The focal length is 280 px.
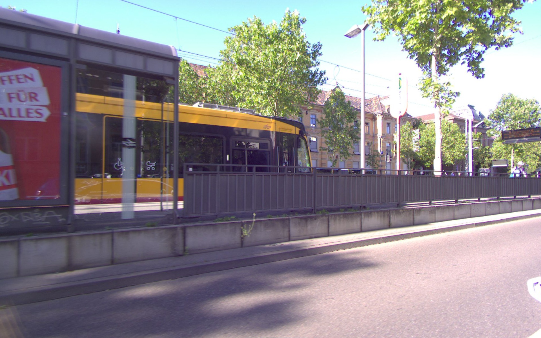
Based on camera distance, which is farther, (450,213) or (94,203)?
(450,213)

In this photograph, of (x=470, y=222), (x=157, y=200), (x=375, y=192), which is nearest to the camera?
(x=157, y=200)

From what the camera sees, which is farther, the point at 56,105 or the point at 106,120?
the point at 106,120

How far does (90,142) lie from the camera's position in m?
3.79

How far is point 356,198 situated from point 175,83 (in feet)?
15.1

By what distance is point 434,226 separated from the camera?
710cm

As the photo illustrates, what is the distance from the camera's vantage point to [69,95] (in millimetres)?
3790

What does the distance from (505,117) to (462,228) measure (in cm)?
4116

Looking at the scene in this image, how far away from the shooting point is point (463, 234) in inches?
252

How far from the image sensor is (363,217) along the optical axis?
256 inches

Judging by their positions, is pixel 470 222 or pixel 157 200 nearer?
pixel 157 200

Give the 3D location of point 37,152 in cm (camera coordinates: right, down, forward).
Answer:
(-304, -23, 359)

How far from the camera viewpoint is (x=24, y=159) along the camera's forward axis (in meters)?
3.53

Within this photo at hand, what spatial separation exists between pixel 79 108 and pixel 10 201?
54.9 inches

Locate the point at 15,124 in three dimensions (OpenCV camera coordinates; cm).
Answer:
(-322, -56, 349)

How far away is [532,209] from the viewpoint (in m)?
10.4

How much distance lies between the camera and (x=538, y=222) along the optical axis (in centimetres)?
811

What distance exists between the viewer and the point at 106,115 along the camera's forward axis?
7194 millimetres

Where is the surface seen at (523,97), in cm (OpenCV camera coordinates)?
(3479, -983, 3849)

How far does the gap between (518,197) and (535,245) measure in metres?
6.95

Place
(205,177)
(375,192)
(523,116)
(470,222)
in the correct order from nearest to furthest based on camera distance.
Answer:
(205,177)
(375,192)
(470,222)
(523,116)

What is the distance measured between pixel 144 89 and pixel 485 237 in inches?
316

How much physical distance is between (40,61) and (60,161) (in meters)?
1.27
